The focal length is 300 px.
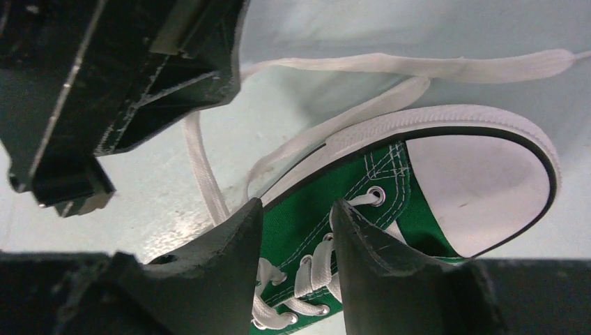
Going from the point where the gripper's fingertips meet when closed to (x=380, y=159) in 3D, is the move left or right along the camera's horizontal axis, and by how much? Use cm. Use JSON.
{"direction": "right", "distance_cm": 3.9}

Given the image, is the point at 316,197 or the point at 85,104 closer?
the point at 85,104

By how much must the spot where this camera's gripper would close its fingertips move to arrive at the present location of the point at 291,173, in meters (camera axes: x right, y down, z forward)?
(-0.003, -0.015, 0.017)

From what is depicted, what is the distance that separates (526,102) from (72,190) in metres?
0.189

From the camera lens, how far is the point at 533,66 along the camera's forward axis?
142 millimetres

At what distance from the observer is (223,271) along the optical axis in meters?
0.078

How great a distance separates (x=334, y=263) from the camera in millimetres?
153

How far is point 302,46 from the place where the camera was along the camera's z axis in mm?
154

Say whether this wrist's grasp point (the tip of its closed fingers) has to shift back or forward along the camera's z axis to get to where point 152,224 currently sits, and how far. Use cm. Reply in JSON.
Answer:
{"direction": "forward", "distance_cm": 7.7}

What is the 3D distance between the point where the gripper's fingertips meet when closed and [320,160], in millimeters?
26

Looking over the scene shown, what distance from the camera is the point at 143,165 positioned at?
203 mm

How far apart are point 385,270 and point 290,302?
0.118m

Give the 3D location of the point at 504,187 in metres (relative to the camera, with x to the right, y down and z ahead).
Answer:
(0.093, 0.009, 0.134)

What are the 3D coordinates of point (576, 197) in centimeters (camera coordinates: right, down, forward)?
(15.7, 1.7, 16.8)

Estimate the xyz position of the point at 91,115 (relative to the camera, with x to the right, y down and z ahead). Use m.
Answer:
(-0.038, -0.010, 0.055)

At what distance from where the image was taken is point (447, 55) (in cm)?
14.5

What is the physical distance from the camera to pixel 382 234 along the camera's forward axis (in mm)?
96

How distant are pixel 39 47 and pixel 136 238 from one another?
21.9 cm

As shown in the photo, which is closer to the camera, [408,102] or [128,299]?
[128,299]

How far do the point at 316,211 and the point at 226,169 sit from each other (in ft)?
0.231

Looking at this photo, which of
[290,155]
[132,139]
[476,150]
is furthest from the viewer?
[290,155]

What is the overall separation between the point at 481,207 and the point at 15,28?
0.165 m

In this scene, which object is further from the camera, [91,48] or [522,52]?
[522,52]

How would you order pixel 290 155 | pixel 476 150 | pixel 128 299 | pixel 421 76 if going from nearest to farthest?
pixel 128 299 < pixel 476 150 < pixel 421 76 < pixel 290 155

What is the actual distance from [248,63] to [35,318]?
0.491ft

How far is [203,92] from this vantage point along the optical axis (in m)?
0.124

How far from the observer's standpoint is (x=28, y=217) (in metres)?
0.243
